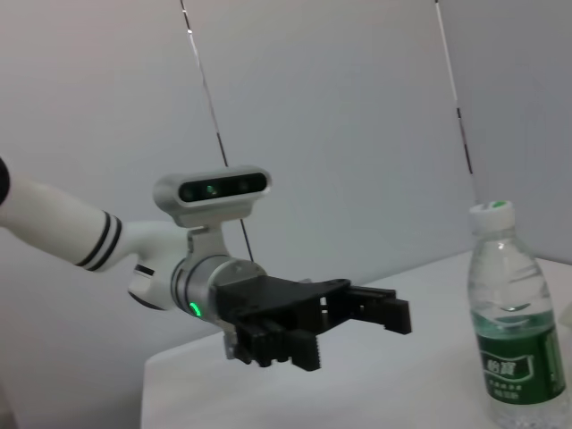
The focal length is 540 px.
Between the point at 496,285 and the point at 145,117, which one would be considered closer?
the point at 496,285

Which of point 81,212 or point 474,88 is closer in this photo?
point 81,212

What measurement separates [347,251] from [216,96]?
333mm

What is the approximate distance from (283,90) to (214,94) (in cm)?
11.1

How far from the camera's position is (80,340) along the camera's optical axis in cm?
82.5

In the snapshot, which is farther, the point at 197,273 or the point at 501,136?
the point at 501,136

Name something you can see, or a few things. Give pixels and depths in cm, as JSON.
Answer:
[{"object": "bottle", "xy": [513, 327], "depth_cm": 40.3}]

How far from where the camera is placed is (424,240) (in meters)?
0.941

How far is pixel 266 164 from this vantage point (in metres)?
0.870

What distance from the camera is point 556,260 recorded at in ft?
2.612

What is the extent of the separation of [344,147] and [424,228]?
202 mm

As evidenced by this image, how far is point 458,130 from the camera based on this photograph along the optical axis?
36.58 inches

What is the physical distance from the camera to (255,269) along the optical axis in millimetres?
444

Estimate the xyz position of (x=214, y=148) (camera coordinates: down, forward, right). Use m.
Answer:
(-0.105, 0.846, -0.120)

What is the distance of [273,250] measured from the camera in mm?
890

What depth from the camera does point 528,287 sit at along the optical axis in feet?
1.324

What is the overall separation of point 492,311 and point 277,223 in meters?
0.510

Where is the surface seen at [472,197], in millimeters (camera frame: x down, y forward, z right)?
(-31, 949, 315)
